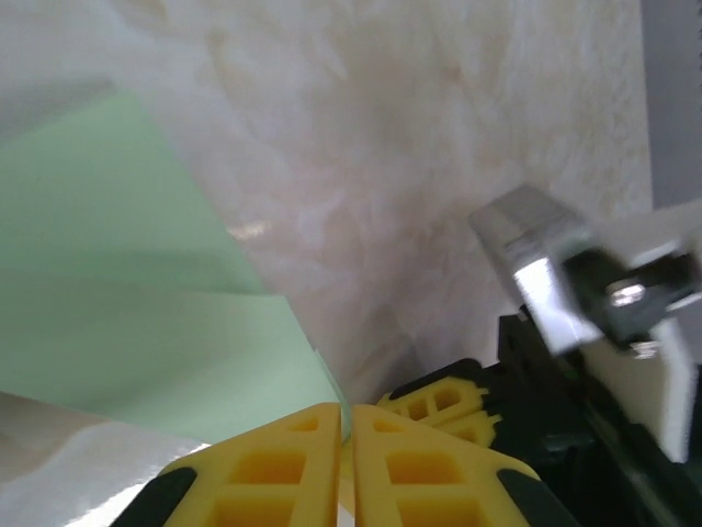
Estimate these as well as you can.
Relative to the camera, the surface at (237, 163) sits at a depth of 13.8 centimeters.
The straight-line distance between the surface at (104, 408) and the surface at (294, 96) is 11.5 centimeters.
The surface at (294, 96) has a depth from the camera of 15.2 centimeters.
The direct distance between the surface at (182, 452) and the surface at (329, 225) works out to 9.0 centimeters.
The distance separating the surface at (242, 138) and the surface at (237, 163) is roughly 0.8 centimeters.
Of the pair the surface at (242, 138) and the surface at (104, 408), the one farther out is the surface at (242, 138).
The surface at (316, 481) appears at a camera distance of 6.1 centimeters.
